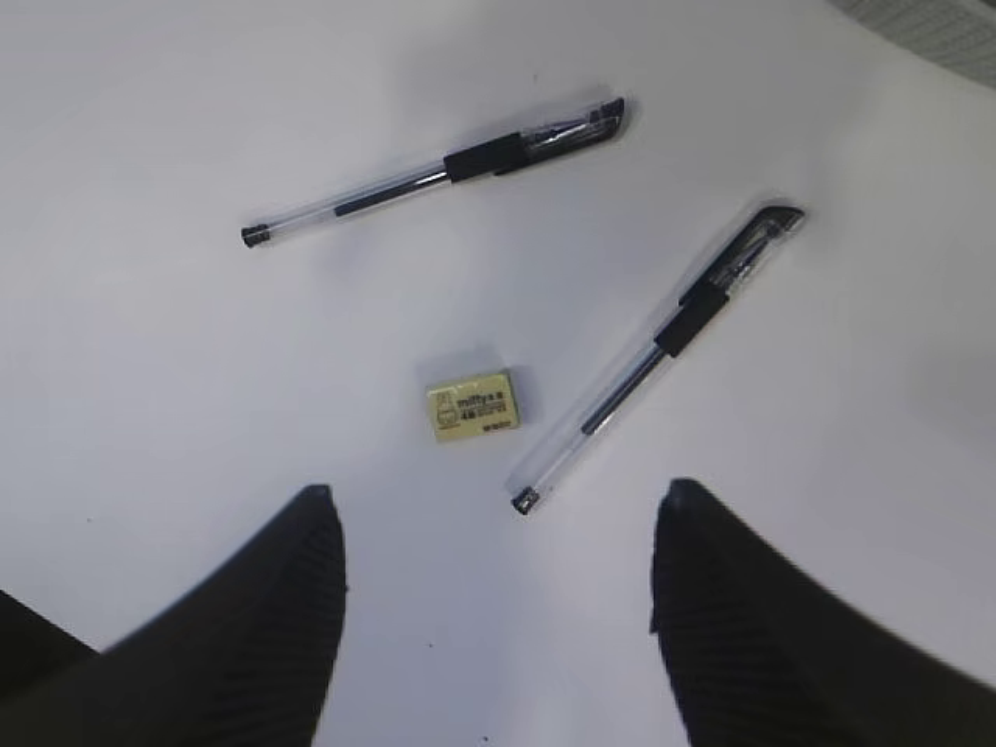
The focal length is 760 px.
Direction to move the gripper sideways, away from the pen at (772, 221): left.
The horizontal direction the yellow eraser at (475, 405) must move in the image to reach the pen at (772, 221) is right.
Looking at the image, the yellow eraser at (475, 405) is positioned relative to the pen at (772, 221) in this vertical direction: down.
